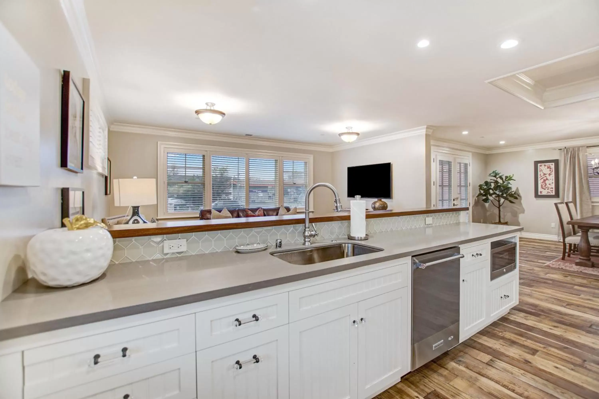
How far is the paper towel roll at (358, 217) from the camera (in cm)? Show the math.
Endpoints: (358, 200), (357, 239)
True size ≈ 31.0 cm
Size in the image = √((358 - 357)² + (239 - 200)²) = 39 px
Focal length ≈ 270 px
Depth = focal length · true size / size in the image = 270 · 31.0 / 39 = 214.6 cm
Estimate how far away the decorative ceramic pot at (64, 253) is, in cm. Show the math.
Endpoints: (26, 255), (112, 255)
True size ≈ 31.9 cm
Size in the image = 112 - 26 = 86 px
Depth = focal length · true size / size in the image = 270 · 31.9 / 86 = 100.2 cm
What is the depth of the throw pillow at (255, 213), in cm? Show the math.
Endpoints: (245, 213), (263, 212)
True size ≈ 38.9 cm
Size in the image = √((263 - 245)² + (213 - 212)²) = 18 px
Depth = focal length · true size / size in the image = 270 · 38.9 / 18 = 583.5 cm
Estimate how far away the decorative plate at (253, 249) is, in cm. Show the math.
Endpoints: (234, 250), (267, 246)
True size ≈ 21.0 cm
Size in the image = √((267 - 234)² + (250 - 246)²) = 33 px
Depth = focal length · true size / size in the image = 270 · 21.0 / 33 = 171.8 cm
